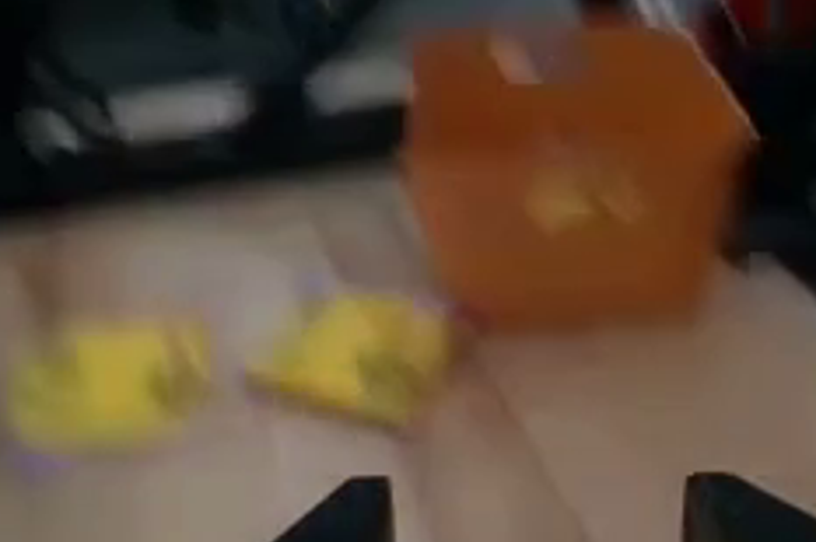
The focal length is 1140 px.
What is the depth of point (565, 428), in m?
0.43
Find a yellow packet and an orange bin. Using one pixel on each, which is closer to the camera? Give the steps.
Yellow packet: pixel (362, 358), depth ~ 45.4 cm
Orange bin: pixel (579, 134), depth ~ 62.4 cm
Depths: 45.4 < 62.4
Answer: yellow packet
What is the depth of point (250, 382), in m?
0.47
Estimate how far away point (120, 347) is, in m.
0.48
